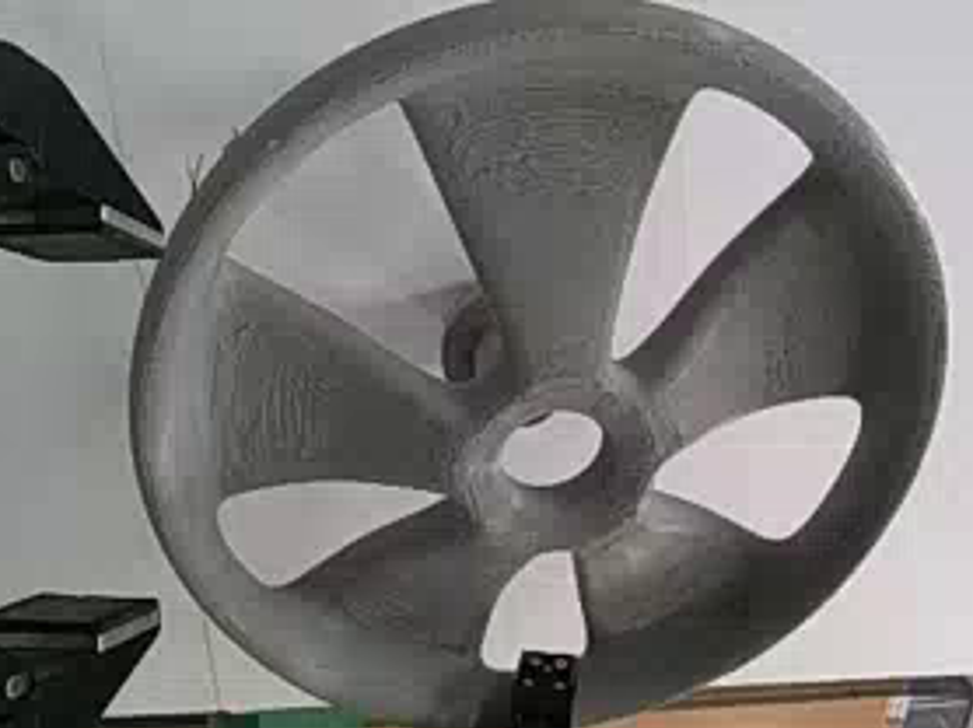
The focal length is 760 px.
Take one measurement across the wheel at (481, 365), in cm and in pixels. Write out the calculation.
Actual size ≈ 27.3 cm
Opposite edges: (134, 365), (943, 365)
Size in pixels = 943 - 134 = 809 px
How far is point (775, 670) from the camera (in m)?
0.555
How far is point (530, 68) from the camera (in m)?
0.207
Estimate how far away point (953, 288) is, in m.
0.442
